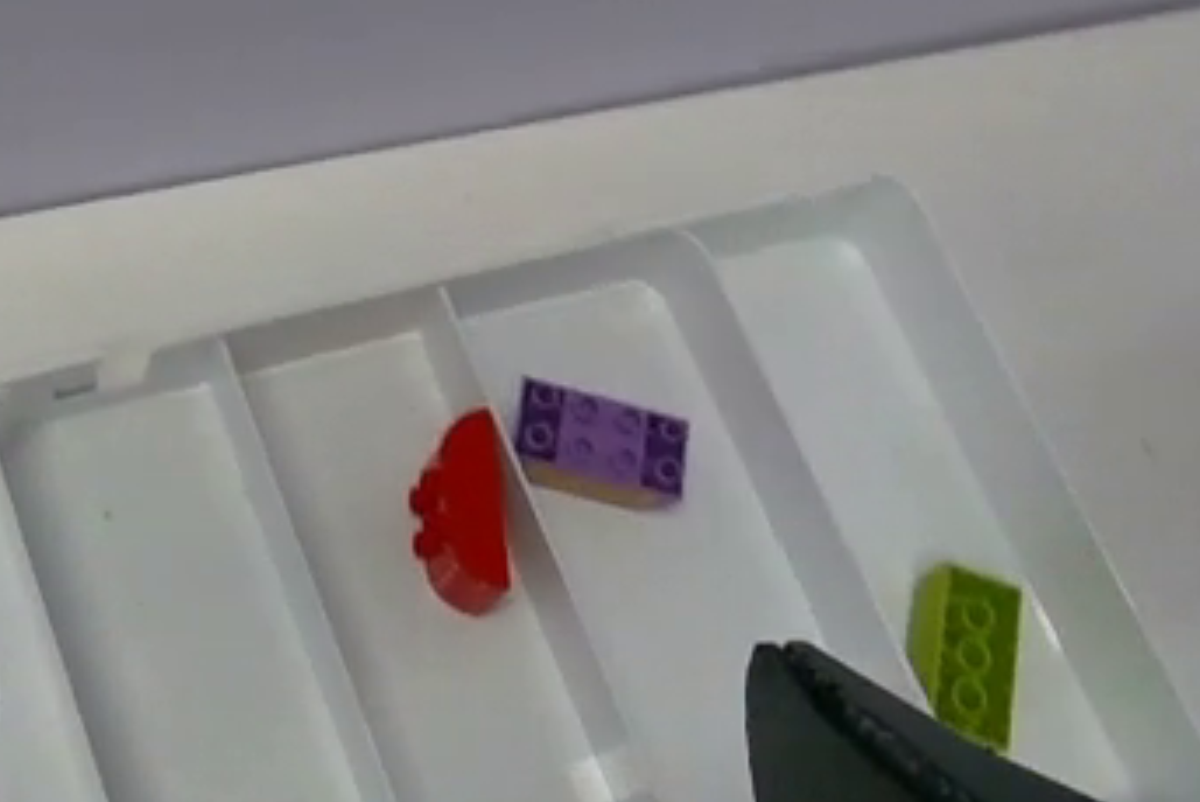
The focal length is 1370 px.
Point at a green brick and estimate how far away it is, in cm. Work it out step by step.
Location: (963, 632)
Opposite edges: (909, 652), (1017, 661)
Span in the image = sqrt((1017 - 909)^2 + (661 - 652)^2) = 108 px
Real span ≈ 4.0 cm
Depth = focal length * real span / span in the image = 1370 * 4.0 / 108 = 50.7 cm
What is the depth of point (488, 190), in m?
0.54
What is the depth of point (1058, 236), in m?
0.60
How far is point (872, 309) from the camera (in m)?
0.56
